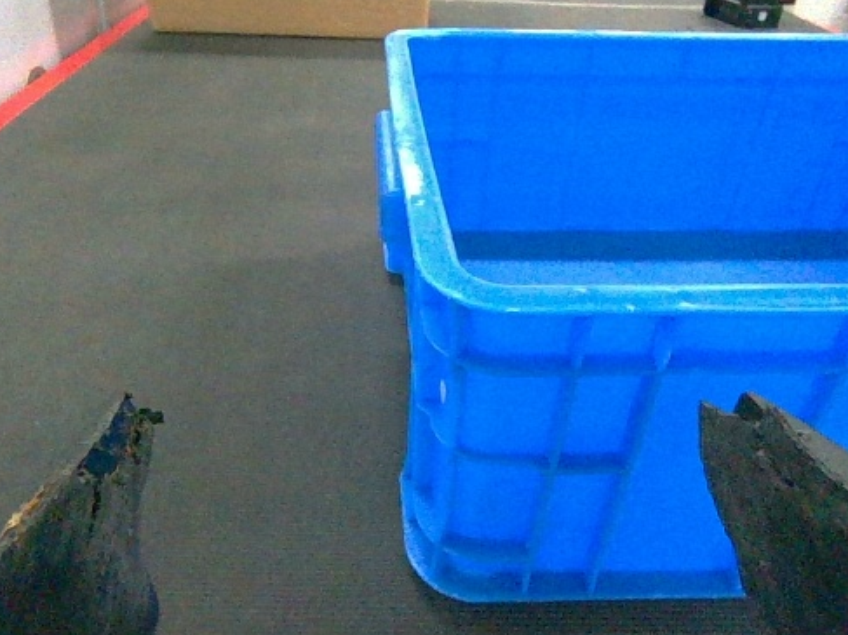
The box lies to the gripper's right.
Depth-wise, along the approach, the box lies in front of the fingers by 10.8 cm.
